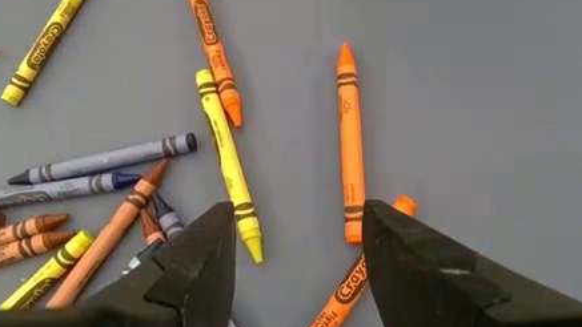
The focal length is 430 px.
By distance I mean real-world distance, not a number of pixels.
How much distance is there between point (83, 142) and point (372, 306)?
0.489 feet

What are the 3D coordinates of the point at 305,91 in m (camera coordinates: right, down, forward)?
(0.006, -0.033, 0.200)

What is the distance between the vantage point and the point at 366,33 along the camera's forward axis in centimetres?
20.7

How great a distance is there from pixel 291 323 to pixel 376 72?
11.5cm

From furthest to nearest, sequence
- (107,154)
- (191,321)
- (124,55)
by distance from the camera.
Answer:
1. (124,55)
2. (107,154)
3. (191,321)

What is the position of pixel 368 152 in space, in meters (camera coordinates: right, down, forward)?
(0.033, -0.005, 0.189)

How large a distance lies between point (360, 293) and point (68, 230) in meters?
0.128

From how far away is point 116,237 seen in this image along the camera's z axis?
0.182m

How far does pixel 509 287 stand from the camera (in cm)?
6.7

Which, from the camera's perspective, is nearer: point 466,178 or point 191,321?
point 191,321

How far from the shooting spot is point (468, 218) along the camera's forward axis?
6.97 inches

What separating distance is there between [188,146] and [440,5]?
5.34 inches

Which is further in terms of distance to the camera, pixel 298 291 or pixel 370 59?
pixel 370 59

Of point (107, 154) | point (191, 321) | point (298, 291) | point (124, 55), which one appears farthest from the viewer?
point (124, 55)

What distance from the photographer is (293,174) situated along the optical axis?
7.41 inches

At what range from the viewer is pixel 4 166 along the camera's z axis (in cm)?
20.0

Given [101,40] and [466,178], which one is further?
[101,40]

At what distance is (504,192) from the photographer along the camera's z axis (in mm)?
179

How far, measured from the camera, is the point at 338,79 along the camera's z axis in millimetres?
195

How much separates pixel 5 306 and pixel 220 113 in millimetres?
122

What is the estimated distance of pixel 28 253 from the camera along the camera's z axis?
0.182 meters

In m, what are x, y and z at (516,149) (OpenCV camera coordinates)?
(0.092, -0.006, 0.184)

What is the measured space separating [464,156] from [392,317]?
0.367 feet
